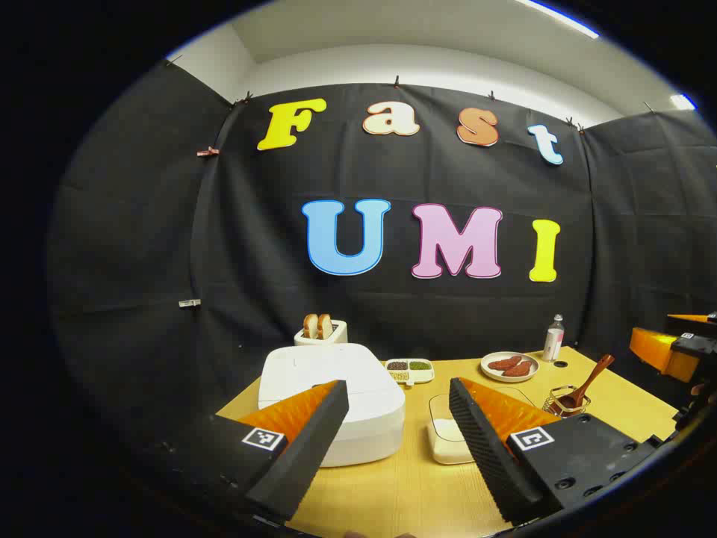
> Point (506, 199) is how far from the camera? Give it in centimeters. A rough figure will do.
Roughly 75 centimeters from the viewpoint.
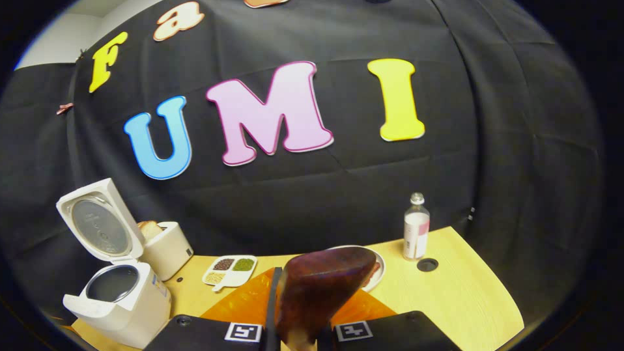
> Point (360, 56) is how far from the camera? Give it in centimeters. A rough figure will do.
Roughly 55 centimeters from the viewpoint.
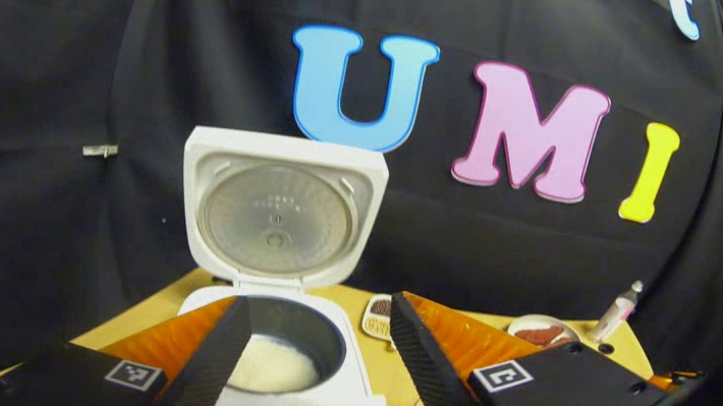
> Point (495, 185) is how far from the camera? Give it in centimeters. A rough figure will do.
Roughly 68 centimeters from the viewpoint.
